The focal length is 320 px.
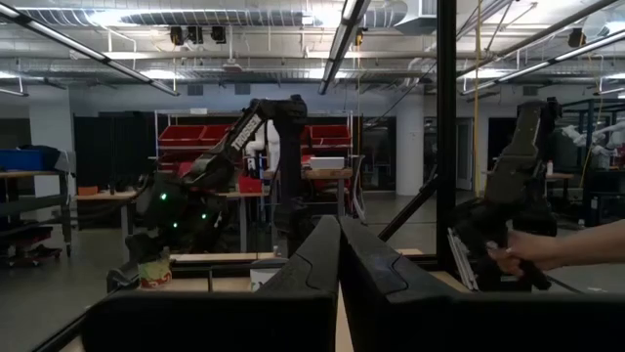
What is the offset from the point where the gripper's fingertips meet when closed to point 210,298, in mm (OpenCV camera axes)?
(-22, -6, -74)

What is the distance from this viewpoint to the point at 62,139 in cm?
469.1

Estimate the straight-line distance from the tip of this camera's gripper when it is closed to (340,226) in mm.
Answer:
16

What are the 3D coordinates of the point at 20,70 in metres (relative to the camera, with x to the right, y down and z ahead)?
(-3.940, -1.455, 4.202)

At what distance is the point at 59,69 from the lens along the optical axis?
4243mm

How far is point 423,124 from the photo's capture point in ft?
15.784

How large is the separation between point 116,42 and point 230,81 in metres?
1.515

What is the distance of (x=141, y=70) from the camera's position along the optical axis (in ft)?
14.382

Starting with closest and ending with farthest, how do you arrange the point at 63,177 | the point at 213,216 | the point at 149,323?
the point at 149,323
the point at 213,216
the point at 63,177

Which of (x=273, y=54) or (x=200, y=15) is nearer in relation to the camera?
(x=200, y=15)

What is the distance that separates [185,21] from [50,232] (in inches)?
111.48

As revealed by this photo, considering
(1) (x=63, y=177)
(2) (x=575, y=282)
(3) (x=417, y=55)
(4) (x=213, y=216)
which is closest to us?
(4) (x=213, y=216)

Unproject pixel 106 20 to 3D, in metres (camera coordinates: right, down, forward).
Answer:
(-2.120, -1.624, 3.189)

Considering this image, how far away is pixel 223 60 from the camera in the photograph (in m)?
4.294

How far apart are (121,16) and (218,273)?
3.426 m

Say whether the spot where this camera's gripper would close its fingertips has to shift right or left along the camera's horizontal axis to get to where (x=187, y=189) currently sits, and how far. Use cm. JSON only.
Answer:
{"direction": "left", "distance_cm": 23.6}

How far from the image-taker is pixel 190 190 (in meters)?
0.567

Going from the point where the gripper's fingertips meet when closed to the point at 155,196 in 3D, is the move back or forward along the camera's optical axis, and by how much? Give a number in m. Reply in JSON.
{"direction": "forward", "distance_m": 0.424}

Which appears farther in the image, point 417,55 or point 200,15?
point 417,55

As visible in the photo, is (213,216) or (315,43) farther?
(315,43)

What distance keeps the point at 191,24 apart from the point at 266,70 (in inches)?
52.32

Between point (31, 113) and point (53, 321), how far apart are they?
3.937 meters

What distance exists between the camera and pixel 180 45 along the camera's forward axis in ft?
12.598

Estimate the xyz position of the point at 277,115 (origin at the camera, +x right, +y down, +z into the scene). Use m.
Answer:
(-0.084, -0.144, 0.716)

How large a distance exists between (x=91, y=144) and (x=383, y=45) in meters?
3.839

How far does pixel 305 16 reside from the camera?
10.440 feet

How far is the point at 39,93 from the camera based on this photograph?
4694mm
